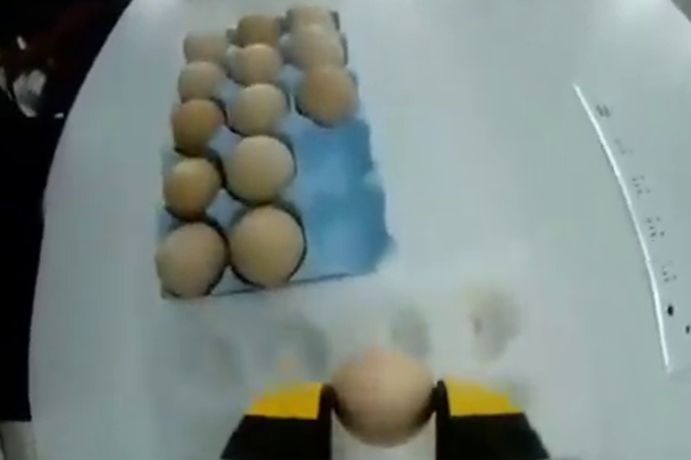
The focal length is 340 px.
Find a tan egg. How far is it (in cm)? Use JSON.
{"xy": [268, 238], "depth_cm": 16.3}
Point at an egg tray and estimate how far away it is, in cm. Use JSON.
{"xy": [335, 190], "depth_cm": 19.9}
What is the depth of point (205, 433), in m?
0.150
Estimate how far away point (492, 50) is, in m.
0.293
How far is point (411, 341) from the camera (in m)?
0.172
